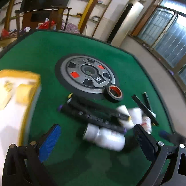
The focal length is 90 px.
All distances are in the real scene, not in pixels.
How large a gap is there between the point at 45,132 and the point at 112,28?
232.1cm

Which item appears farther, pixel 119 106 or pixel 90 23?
pixel 90 23

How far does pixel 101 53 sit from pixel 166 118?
477 millimetres

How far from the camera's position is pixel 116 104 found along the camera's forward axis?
0.814 ft

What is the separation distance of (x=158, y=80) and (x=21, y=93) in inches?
54.72

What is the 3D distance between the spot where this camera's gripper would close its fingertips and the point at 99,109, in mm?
61

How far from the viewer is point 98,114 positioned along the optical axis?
19.4cm

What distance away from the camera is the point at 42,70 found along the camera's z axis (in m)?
0.232

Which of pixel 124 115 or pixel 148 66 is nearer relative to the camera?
pixel 124 115

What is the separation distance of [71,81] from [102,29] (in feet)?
6.998

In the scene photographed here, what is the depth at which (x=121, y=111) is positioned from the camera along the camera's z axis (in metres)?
0.198

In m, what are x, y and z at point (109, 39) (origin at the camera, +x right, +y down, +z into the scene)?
(0.348, -1.183, 1.657)

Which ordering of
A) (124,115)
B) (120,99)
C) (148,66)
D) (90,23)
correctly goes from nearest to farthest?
(124,115) → (120,99) → (148,66) → (90,23)

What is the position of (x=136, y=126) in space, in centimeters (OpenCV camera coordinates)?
(5.3, 4.1, 9.3)

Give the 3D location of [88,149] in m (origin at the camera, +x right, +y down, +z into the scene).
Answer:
(-0.011, 0.109, 0.148)

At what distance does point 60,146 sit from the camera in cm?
13.3

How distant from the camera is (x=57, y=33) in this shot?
45.9cm

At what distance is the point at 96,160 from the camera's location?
0.136 m

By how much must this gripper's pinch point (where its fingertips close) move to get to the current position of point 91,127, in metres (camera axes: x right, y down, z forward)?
(-0.010, 0.018, 0.020)

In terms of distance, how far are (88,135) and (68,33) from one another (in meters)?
0.646

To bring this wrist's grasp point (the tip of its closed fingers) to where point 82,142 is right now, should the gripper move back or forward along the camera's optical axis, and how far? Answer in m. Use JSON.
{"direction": "forward", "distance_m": 0.026}

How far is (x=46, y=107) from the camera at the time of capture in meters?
0.172

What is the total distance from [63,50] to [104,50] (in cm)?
24.8

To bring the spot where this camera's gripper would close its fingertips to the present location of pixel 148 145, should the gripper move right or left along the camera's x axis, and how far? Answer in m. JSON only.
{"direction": "right", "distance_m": 0.047}

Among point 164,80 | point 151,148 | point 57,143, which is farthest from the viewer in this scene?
point 164,80

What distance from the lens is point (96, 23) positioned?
5.189 ft
